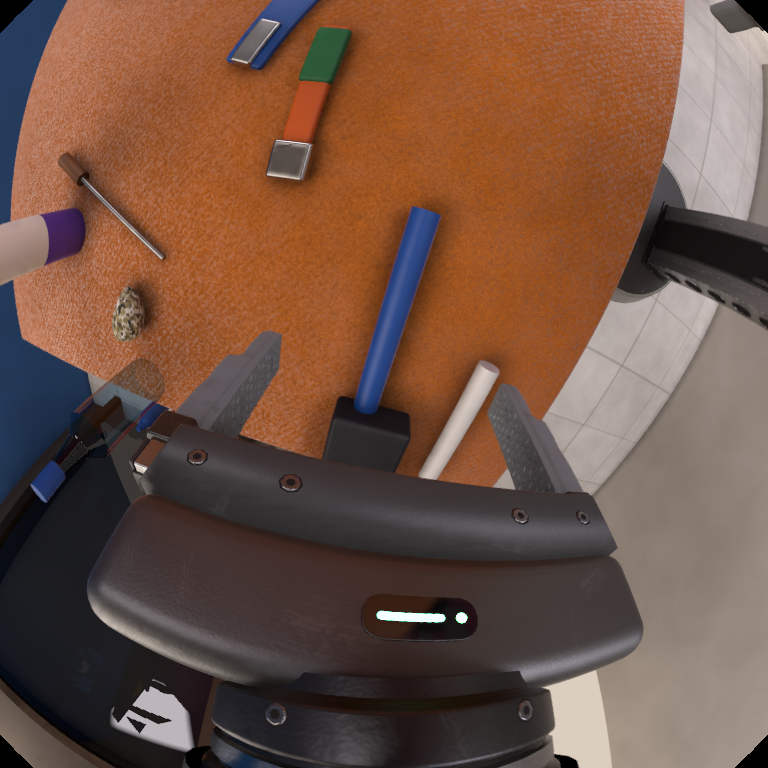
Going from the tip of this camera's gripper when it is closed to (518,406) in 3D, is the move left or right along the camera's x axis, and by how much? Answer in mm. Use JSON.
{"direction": "right", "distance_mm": 58}

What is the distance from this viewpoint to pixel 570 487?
0.301ft

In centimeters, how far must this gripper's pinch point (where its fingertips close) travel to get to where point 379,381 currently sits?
17.5

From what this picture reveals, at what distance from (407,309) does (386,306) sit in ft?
0.066

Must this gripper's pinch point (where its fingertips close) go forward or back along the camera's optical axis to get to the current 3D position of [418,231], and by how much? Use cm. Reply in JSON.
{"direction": "forward", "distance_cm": 9.6}

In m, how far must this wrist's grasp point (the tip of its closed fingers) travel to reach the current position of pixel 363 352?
0.192

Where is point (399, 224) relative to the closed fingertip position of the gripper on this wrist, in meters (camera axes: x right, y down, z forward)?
(0.011, -0.146, 0.117)

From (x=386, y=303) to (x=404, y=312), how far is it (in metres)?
0.019

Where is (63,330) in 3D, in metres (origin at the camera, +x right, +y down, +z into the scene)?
(-0.553, -0.092, 0.332)

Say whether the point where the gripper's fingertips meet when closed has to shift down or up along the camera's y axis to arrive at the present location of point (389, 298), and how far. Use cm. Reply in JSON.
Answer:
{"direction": "up", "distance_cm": 7.5}

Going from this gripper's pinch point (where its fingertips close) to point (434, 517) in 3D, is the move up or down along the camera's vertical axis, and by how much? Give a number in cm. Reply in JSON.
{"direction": "down", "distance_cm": 3.1}

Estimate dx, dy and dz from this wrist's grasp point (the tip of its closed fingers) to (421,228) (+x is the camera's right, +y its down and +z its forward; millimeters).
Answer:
(29, -130, 94)

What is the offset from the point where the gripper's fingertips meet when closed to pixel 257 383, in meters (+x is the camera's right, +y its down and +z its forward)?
(-0.054, 0.004, -0.035)

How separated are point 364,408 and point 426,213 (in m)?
0.210

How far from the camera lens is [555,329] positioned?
314 millimetres

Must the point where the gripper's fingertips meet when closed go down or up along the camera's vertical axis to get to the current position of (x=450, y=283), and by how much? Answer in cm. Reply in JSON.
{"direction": "up", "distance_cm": 9.6}

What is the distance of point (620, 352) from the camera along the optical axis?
1.089 meters

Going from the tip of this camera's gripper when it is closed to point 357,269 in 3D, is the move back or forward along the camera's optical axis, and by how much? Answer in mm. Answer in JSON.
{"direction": "forward", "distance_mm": 142}

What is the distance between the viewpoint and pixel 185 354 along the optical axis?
0.349 metres

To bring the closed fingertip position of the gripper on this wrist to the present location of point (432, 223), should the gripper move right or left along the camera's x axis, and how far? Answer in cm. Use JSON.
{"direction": "right", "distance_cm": 3.9}
